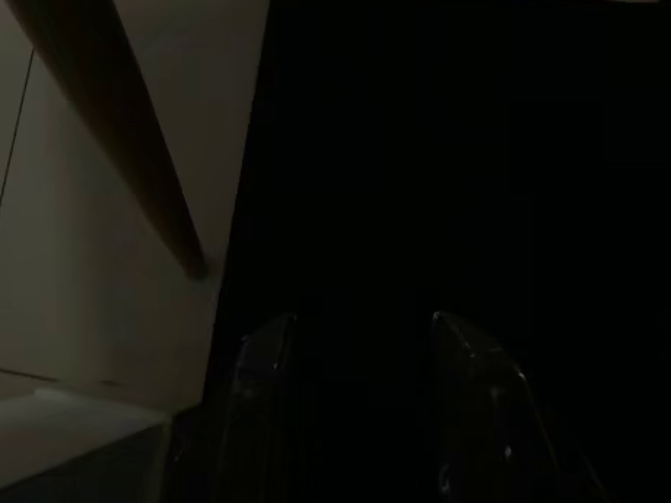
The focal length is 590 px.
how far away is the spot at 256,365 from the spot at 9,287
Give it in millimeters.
746

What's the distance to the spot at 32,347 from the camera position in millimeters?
705

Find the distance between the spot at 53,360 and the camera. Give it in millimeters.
702

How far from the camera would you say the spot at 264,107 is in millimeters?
733

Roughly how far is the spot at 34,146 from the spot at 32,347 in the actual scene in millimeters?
258

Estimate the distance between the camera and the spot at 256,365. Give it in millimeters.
86

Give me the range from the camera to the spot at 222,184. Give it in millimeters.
727

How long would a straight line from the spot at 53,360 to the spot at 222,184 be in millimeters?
297

